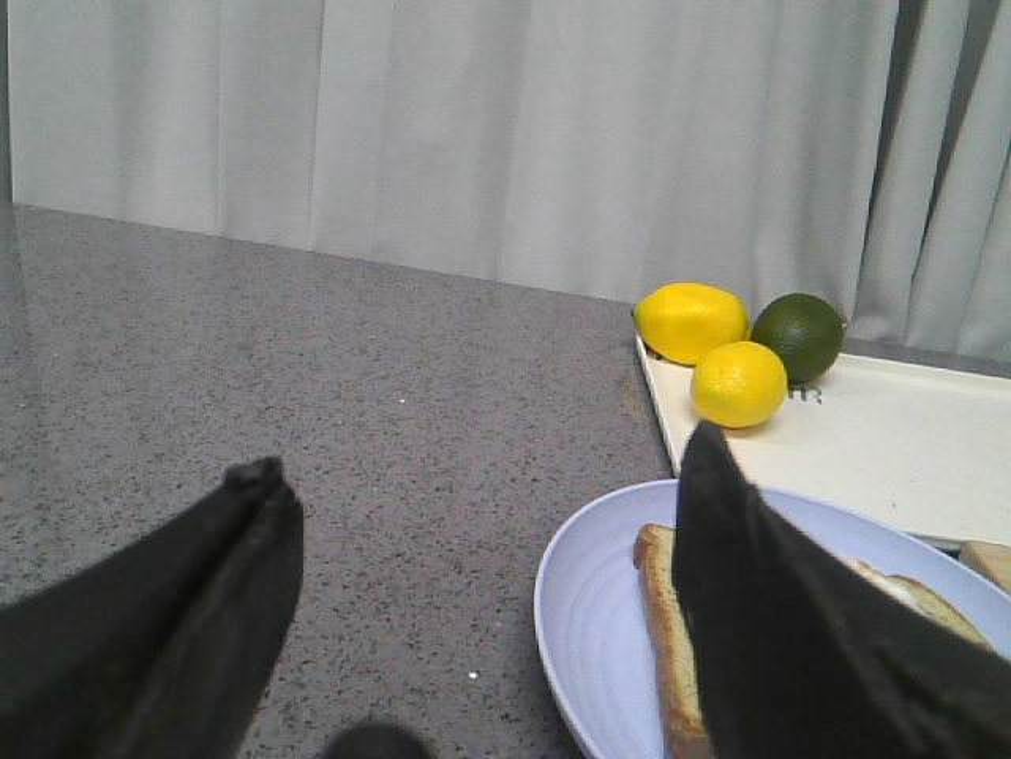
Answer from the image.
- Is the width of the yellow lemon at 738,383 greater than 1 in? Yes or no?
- Yes
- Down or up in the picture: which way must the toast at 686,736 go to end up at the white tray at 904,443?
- Up
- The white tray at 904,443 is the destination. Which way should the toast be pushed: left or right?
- Right
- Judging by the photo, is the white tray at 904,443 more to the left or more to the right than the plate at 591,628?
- Right
